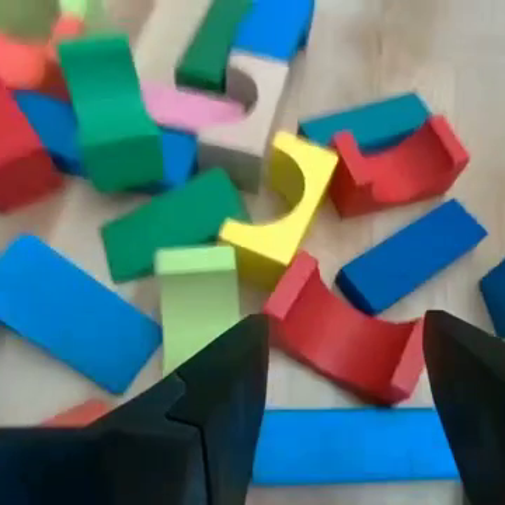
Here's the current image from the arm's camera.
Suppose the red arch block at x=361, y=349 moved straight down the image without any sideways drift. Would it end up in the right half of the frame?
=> yes
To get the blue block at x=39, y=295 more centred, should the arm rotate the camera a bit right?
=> no
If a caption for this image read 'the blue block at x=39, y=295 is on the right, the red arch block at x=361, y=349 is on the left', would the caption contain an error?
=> yes
